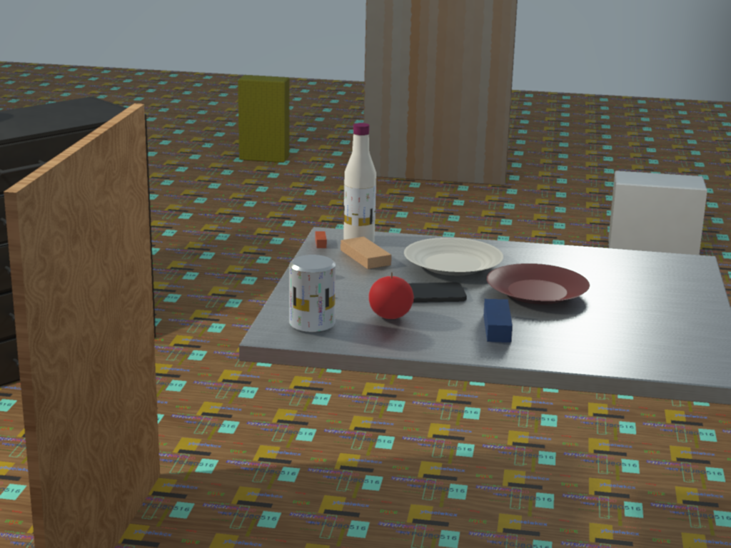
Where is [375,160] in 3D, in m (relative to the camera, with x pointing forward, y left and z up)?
(4.957, -0.041, 0.451)

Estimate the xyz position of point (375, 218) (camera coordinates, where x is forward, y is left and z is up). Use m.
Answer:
(4.492, -0.037, 0.200)

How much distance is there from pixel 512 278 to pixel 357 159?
1.236 ft

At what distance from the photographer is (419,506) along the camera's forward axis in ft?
8.77

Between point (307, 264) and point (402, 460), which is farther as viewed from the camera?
point (402, 460)

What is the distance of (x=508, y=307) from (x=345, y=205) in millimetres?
479

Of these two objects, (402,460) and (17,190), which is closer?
(17,190)

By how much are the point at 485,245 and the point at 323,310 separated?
0.48 meters

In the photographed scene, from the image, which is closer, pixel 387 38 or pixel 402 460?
pixel 402 460

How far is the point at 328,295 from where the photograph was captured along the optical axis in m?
1.99

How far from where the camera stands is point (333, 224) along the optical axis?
442.3 centimetres

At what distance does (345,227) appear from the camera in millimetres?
2399

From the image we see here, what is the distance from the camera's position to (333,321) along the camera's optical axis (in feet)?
6.61

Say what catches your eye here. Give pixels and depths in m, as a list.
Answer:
- bottle (360, 188): 2.355 m
- plate (538, 282): 2.221 m

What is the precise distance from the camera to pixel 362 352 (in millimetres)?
1936

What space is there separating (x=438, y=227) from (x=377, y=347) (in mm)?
2483

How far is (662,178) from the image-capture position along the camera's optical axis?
4.17m

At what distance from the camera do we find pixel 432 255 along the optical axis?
7.679ft
